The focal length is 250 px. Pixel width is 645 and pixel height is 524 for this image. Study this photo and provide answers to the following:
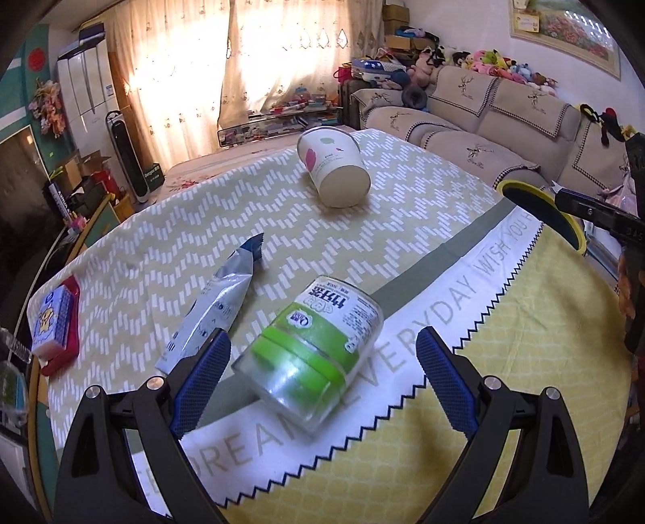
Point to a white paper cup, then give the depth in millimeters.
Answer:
(335, 165), 218 millimeters

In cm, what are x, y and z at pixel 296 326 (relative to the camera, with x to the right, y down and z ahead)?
(-1.1, 2.7, 10.9)

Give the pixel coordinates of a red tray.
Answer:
(72, 341)

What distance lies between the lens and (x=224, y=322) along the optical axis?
0.501 feet

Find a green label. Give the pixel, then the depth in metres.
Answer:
[313,353], 0.100 metres

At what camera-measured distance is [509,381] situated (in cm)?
11.9

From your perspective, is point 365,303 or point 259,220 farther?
point 259,220

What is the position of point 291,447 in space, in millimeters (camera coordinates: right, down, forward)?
(-16, 100, 109)

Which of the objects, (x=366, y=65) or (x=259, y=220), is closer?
(x=259, y=220)

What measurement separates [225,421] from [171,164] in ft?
9.240

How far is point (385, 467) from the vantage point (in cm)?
9.8

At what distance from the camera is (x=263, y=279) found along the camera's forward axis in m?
0.195

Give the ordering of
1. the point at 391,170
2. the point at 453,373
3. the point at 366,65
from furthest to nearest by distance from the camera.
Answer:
the point at 366,65 → the point at 391,170 → the point at 453,373

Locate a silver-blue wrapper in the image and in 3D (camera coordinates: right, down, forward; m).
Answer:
(214, 306), at (-0.070, 0.027, 0.151)

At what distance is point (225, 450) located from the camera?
106 mm

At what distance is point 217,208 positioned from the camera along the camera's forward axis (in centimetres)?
25.9

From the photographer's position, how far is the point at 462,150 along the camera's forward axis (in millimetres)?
1098

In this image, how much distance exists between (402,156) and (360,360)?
323 millimetres

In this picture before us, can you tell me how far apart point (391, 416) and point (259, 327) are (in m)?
0.104

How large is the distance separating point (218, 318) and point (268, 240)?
9.7cm

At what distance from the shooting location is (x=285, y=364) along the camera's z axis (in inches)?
3.79
